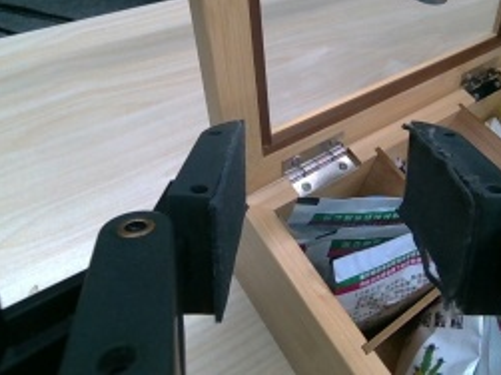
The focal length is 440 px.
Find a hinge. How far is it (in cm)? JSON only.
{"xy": [324, 162], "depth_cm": 21.6}
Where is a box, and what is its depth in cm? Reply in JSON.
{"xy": [370, 70], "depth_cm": 23.0}
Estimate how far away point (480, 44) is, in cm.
27.4
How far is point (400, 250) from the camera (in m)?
0.184
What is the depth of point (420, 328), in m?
0.199
